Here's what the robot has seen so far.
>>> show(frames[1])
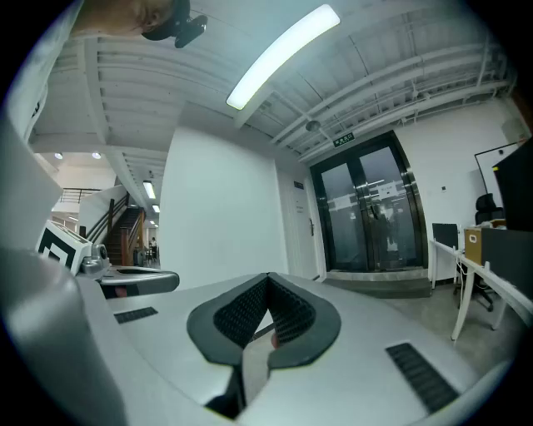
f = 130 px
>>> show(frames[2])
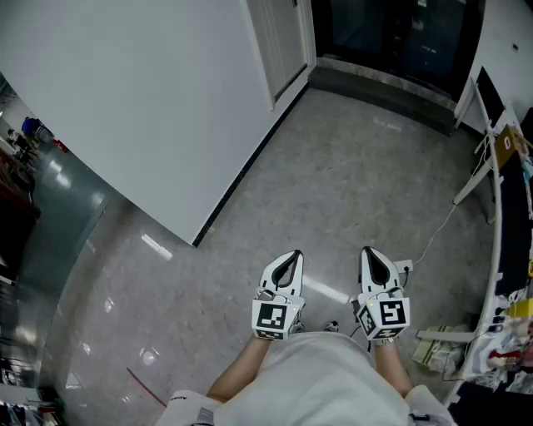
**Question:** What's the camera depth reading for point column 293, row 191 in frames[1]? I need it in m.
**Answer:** 2.14 meters

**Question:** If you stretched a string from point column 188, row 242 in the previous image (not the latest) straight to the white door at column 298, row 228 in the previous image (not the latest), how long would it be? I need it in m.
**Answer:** 1.61 meters

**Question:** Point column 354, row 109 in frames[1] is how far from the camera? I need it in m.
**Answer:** 1.38 meters

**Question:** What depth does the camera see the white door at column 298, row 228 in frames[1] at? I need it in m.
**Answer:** 2.04 meters

